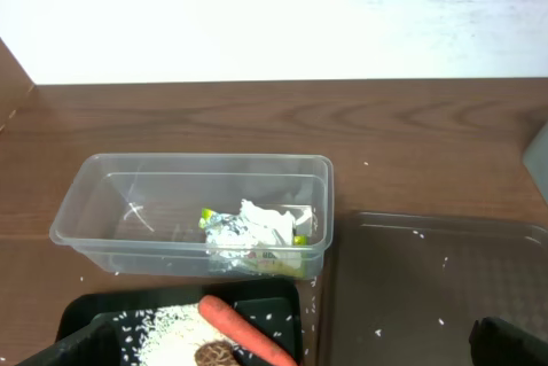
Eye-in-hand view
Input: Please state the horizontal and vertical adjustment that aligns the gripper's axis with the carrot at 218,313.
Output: Left: 0.088 metres; down: 0.222 metres.
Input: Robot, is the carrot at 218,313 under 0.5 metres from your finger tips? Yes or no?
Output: Yes.
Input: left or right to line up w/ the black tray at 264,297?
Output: Left.
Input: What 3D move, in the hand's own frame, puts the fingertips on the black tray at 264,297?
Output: Left: 0.039 metres; down: 0.228 metres; forward: 0.290 metres.
